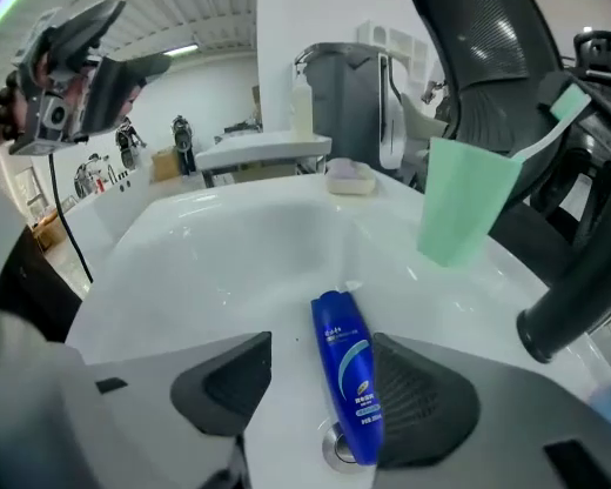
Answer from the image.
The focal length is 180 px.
Out of the surface at <283, 266> and the surface at <340, 320>, closest to the camera is the surface at <340, 320>.
The surface at <309, 268> has a depth from the camera of 10.0 inches.
Measured from the camera, the surface at <241, 168> is 23.0 inches away.
The actual distance between the surface at <241, 168> and the surface at <310, 189> is close to 17.4 inches.
From where the picture was taken, the surface at <378, 127> is about 37.3 inches away.
The surface at <273, 112> is at a depth of 47.9 inches.
The distance between the lens and the surface at <310, 189> is 10.1 inches.
